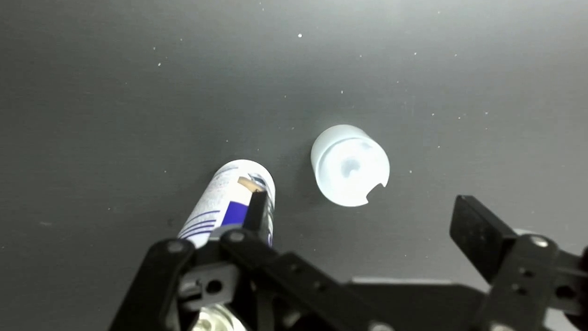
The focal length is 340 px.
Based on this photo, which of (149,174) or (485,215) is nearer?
(485,215)

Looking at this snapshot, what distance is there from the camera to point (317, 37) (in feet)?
0.951

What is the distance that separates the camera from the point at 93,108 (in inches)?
11.90

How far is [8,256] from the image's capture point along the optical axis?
0.342 meters

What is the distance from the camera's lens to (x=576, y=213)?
0.346 metres

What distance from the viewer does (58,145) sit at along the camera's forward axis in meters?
0.311

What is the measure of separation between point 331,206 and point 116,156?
0.676ft

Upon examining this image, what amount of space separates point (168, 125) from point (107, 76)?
0.063m

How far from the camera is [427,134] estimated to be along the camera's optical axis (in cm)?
31.7

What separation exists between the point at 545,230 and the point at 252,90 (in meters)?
0.329

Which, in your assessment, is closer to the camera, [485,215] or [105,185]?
[485,215]

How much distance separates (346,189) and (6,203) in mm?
316

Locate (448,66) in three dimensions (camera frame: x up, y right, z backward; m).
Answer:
(0.087, 0.136, -0.299)

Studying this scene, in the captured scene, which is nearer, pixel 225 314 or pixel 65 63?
pixel 225 314

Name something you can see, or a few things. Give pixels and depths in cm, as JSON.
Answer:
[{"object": "lid", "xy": [351, 166], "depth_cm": 27.2}]

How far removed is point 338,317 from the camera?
72mm

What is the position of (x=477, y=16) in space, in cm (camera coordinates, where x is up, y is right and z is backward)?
(12.5, 15.4, -28.8)

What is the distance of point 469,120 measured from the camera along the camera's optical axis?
0.314m
